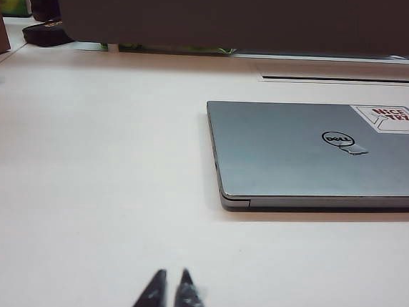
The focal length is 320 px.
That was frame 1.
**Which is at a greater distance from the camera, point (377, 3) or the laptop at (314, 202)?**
Point (377, 3).

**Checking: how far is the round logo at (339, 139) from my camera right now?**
16.4 inches.

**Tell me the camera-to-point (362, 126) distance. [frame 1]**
17.8 inches.

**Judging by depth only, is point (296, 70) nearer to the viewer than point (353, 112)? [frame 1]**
No.

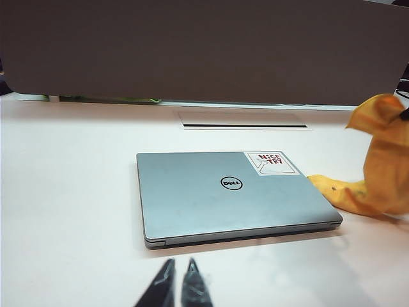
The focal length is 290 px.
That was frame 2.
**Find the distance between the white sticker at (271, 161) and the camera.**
24.2 inches.

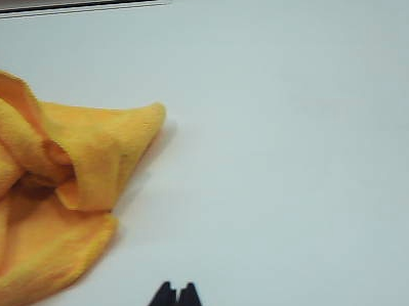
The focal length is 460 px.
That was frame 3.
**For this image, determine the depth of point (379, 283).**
9.8 inches.

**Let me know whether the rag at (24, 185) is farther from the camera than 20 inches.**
No.

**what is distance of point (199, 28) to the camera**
21.0 inches.

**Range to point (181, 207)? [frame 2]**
17.8 inches.

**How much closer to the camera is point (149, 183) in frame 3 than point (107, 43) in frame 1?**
15.8 inches.

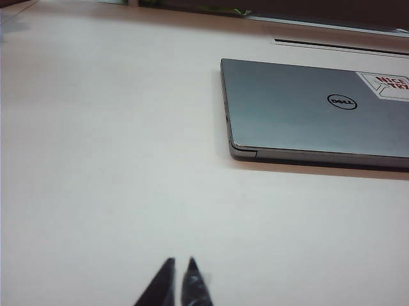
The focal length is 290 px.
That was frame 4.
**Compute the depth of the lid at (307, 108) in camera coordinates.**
14.8 inches.

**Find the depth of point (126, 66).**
17.9 inches.

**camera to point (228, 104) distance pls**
14.2 inches.

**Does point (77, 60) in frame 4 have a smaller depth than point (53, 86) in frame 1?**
Yes.

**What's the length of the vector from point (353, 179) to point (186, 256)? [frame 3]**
4.9 inches.

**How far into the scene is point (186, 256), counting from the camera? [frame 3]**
10.9 inches.

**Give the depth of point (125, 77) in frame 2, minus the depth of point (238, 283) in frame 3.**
20.2 inches.

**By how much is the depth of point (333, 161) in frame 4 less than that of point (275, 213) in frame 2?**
5.9 inches.

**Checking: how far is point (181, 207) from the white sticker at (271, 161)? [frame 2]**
9.8 inches.

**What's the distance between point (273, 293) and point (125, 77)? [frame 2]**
24.8 inches.

